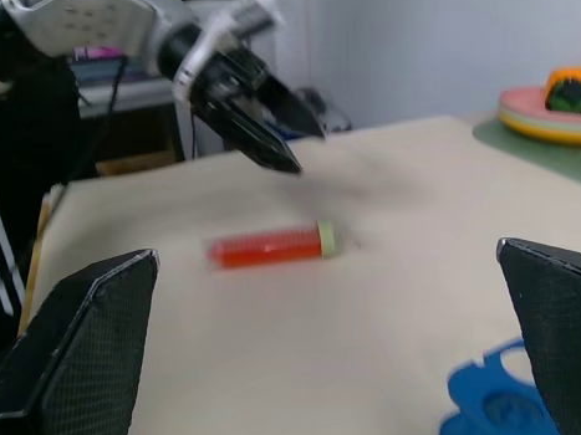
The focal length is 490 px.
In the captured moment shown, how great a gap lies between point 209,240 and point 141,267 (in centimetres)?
38.8

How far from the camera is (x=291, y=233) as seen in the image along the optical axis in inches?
17.12

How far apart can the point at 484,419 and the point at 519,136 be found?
0.556 m

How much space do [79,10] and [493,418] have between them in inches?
14.32

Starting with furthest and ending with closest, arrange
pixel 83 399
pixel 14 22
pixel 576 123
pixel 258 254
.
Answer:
pixel 576 123 > pixel 258 254 > pixel 14 22 > pixel 83 399

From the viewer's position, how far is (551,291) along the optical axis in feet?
0.267

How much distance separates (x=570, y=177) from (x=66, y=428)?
61.8cm

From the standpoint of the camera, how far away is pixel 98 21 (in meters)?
0.357

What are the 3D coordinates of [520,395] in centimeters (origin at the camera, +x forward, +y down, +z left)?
(24.3, 8.9, -11.5)

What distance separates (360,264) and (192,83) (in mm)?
202

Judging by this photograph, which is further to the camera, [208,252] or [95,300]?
[208,252]

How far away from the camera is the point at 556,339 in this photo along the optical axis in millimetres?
80

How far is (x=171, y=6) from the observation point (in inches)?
14.99

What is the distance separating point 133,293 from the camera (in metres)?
0.086

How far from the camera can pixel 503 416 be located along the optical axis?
0.777ft

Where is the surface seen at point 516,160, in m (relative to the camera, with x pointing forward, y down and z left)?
(0.619, -0.072, -0.286)

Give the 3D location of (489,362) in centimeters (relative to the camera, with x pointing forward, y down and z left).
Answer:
(26.3, 7.8, -10.8)

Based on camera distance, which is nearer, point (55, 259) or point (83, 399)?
point (83, 399)

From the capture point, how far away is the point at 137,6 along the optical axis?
1.191ft

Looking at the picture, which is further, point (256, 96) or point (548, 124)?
point (548, 124)

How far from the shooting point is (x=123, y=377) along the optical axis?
0.078 m

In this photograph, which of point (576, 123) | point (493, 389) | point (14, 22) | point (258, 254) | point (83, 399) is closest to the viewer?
point (83, 399)
